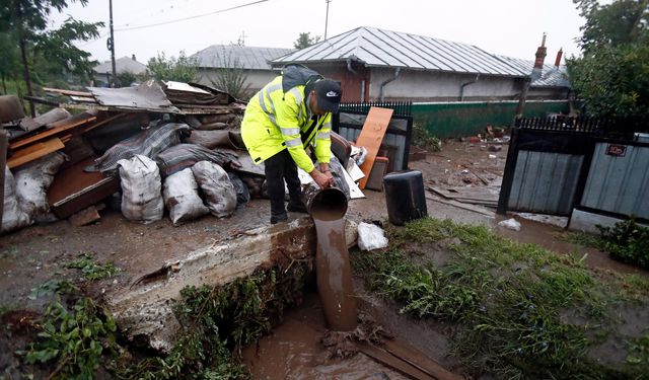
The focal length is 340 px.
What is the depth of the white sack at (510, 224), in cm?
475.2
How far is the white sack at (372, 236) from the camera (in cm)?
361.5
